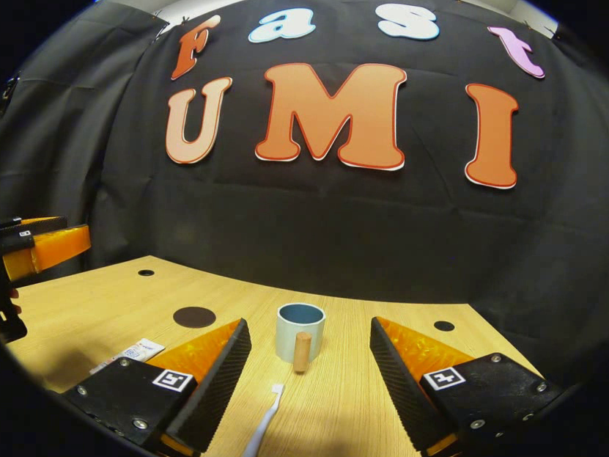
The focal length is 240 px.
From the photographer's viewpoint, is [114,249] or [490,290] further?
[114,249]

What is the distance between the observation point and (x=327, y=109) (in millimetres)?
502

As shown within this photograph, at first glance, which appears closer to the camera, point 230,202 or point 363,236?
point 363,236

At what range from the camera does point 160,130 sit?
26.48 inches

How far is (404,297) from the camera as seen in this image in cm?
61.2

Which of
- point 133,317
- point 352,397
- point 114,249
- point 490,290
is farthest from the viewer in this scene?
point 114,249

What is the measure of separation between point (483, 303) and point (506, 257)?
0.184 m

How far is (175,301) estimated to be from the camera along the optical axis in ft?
1.645

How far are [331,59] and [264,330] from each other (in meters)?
0.756

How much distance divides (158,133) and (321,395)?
3.173 ft

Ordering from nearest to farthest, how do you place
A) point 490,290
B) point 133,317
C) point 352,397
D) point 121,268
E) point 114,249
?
1. point 352,397
2. point 133,317
3. point 490,290
4. point 121,268
5. point 114,249

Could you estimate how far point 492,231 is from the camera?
472 millimetres

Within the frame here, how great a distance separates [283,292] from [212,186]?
1.353 feet

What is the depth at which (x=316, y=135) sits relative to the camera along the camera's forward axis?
52.9 centimetres

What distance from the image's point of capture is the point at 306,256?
64.4cm

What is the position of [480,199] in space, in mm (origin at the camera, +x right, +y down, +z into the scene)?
(435, -79, 459)

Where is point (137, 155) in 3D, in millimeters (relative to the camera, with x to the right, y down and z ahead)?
(-645, -309, 695)

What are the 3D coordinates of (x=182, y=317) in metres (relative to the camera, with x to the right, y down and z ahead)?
(-0.268, 0.226, 0.435)

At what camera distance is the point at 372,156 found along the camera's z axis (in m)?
0.509

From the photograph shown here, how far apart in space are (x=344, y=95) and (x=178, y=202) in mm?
632

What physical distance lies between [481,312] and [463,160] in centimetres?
53.0

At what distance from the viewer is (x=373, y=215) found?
55.9 centimetres
